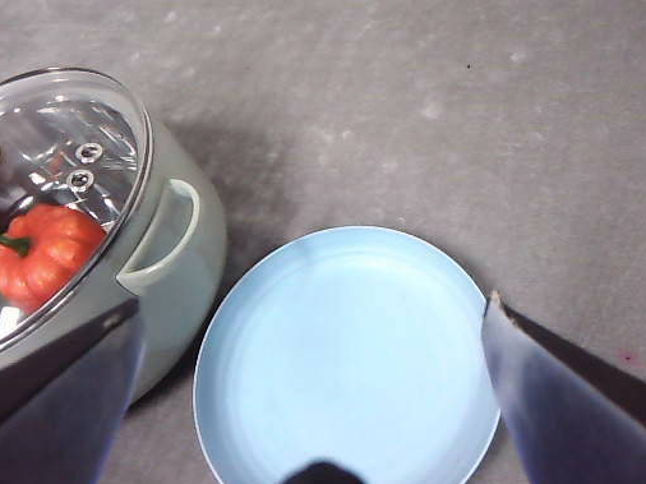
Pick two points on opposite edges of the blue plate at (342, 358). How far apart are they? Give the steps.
Physical span ≈ 15.7 cm
Opposite edges: (346, 227), (346, 469)
Span in pixels = 469 - 227 = 242 px
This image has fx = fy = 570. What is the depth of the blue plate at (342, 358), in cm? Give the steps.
Distance from the camera = focal length * physical span / span in pixels = 570 * 15.7 / 242 = 37.0 cm
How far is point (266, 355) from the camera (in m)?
0.40
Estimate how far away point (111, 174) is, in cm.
47.3
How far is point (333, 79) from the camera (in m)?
0.54
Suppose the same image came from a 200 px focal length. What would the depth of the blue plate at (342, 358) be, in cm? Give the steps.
Distance from the camera = focal length * physical span / span in pixels = 200 * 15.7 / 242 = 13.0 cm
